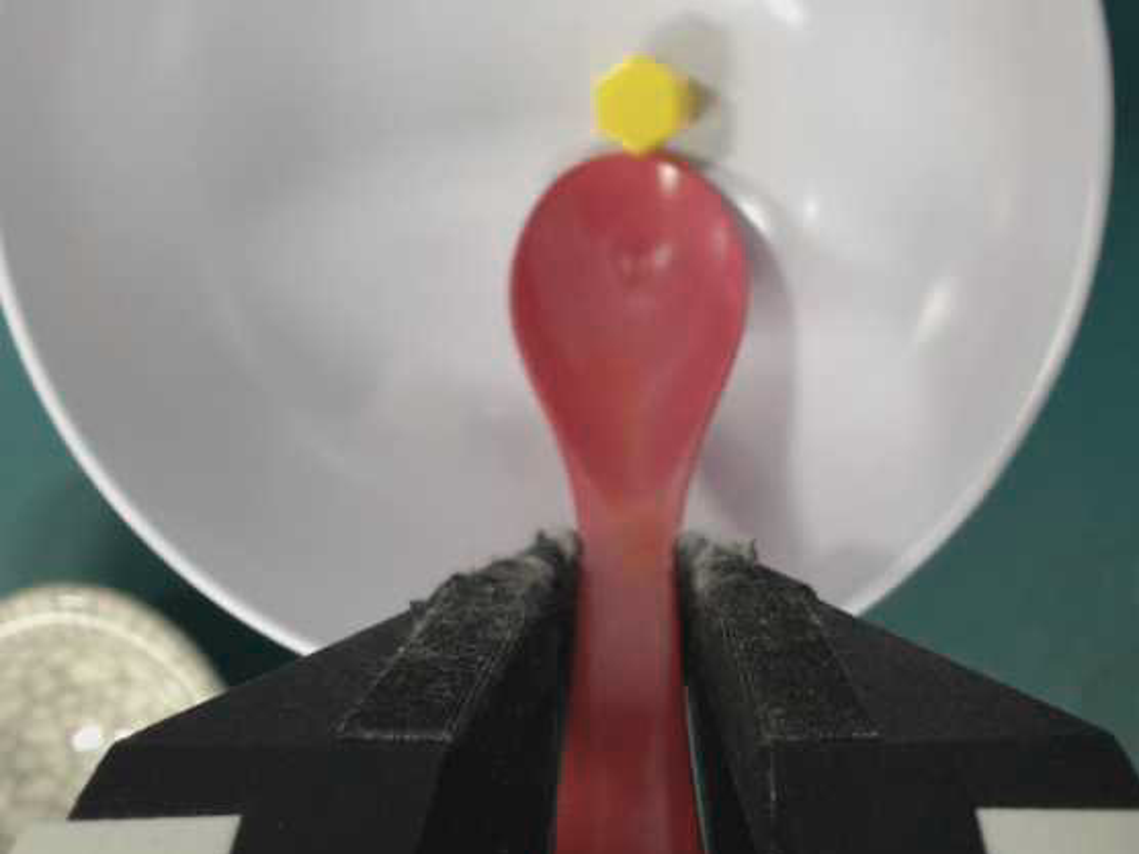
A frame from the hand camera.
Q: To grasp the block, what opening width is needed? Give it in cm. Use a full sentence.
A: Side to side, the width of the block is about 1.6 centimetres.
